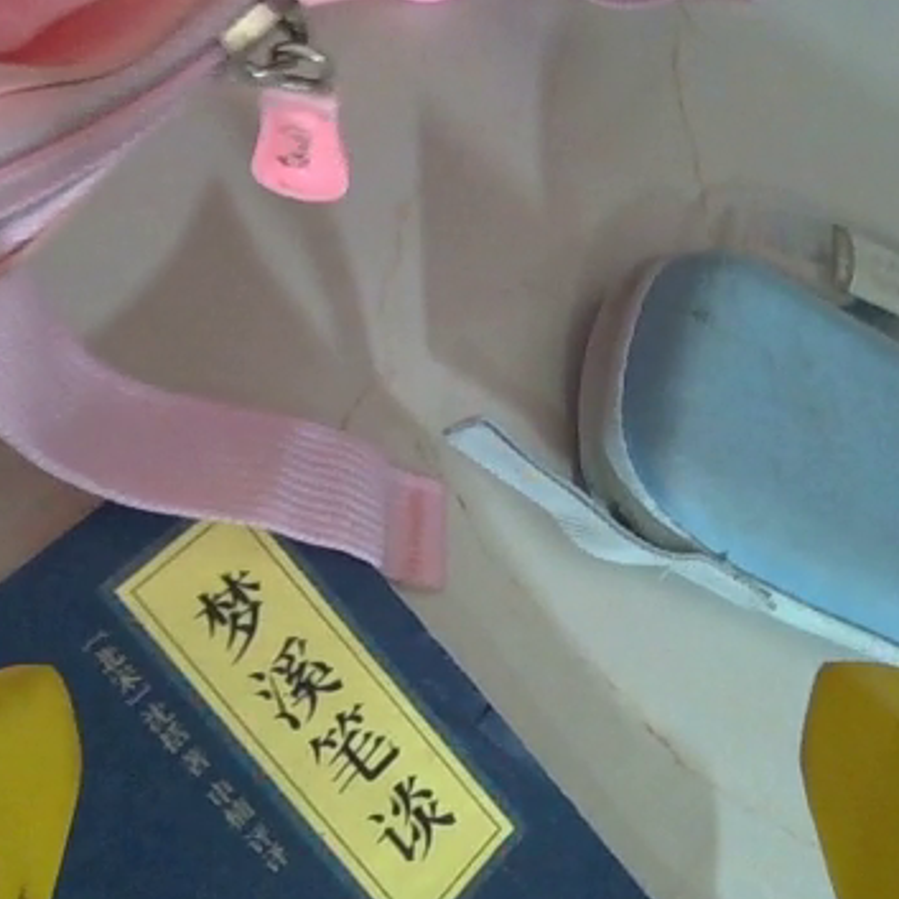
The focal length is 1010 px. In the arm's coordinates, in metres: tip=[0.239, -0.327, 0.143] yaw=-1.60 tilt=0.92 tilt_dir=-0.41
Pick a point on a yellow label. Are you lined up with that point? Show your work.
Yellow label: pixel (319, 724)
Spot straight below the gripper: (175, 734)
Offset right in the image ≈ 0.029 m
Offset up in the image ≈ 0.002 m
Image right, in the arm's axes = (cos(yaw), sin(yaw)) = (cos(-1.60), sin(-1.60)) = (-0.029, -1.000)
Image up, in the arm's axes = (-sin(yaw), cos(yaw)) = (1.000, -0.029)
Move = offset right × image right + offset up × image up = 0.029 × (-0.029, -1.000) + 0.002 × (1.000, -0.029) = (0.001, -0.029) m
New position = tip + move = (0.239, -0.327) + (0.001, -0.029) = (0.240, -0.356) m
Length of the move = √(0.001² + (-0.029)²) = 0.029 m
Lined up (within 0.02 m)? 0.029 ≥ 0.02, so no
